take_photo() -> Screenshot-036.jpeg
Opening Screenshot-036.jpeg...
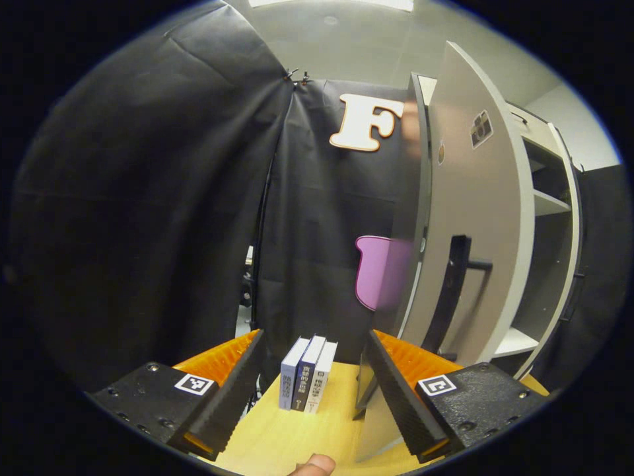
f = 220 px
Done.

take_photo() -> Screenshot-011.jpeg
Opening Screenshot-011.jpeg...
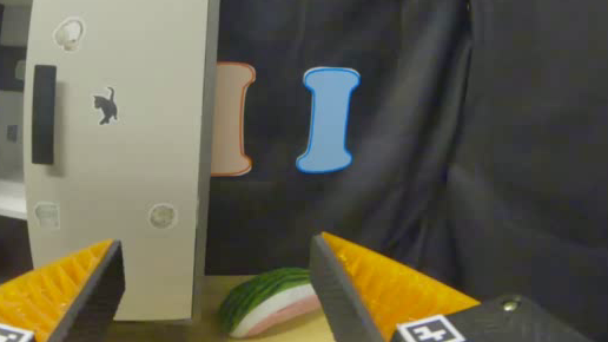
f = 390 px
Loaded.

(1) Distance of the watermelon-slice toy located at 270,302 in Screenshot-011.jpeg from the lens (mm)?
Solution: about 768 millimetres
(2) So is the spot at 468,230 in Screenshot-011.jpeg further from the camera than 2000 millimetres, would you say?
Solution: no
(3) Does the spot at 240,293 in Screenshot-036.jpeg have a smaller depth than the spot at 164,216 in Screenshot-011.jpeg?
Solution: no
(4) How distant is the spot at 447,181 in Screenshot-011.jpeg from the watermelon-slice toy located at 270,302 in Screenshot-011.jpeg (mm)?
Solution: about 674 millimetres
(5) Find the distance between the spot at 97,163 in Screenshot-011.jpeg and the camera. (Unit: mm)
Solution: about 473 millimetres
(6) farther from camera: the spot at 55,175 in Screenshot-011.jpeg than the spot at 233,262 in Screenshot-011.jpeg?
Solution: no
